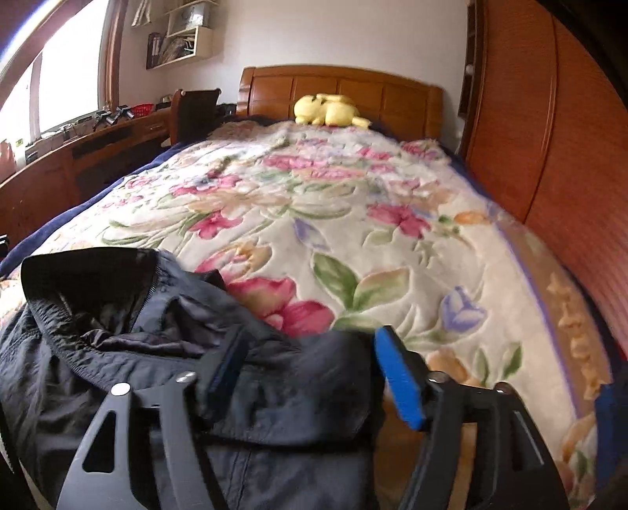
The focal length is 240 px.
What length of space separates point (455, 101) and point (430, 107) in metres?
0.244

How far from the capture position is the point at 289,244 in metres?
0.332

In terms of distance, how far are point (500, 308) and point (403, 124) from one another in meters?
1.446

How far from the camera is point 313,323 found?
0.229 metres

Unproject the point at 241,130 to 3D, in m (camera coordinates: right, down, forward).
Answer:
(-0.358, -0.671, 1.023)

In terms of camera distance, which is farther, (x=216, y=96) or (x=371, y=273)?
(x=216, y=96)

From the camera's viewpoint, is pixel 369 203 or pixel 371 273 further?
pixel 369 203

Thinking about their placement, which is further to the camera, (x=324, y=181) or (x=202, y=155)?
(x=202, y=155)

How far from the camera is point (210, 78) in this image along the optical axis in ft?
4.208

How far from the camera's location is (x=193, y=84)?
1.310 m

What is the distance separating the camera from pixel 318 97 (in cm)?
109.4

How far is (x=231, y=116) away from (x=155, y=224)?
128.8 cm

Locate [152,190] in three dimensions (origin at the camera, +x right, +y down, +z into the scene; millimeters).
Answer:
(-402, -188, 487)

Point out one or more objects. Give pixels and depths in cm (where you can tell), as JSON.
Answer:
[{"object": "blanket", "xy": [393, 255], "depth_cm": 33.3}, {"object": "jacket", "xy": [118, 353]}]

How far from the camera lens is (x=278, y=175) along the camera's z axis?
0.532 metres

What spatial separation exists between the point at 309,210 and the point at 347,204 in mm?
75

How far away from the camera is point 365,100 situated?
1244 mm

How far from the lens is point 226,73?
126.5cm
